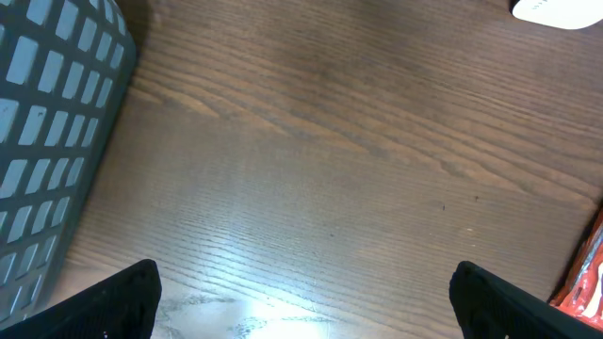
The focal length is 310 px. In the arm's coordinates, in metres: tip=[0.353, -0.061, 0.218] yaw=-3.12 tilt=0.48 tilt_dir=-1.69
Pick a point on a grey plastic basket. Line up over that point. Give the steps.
Grey plastic basket: at (68, 51)
Spot straight below the gripper: (287, 205)
Offset right in the picture ≈ -0.150 m
Offset up in the picture ≈ 0.114 m
Picture right, in the arm's axes = (cos(yaw), sin(yaw)) = (cos(-3.12), sin(-3.12)) = (-1.000, -0.022)
Picture up, in the arm's axes = (-sin(yaw), cos(yaw)) = (0.022, -1.000)
Move = offset right * picture right + offset up * picture up = -0.150 * (-1.000, -0.022) + 0.114 * (0.022, -1.000) = (0.153, -0.111) m
New position = tip + move = (0.353, -0.061) + (0.153, -0.111) = (0.506, -0.172) m
Length of the move = sqrt(0.153^2 + (-0.111)^2) = 0.189 m
Already lined up (within 0.02 m)? 0.189 >= 0.02, so no
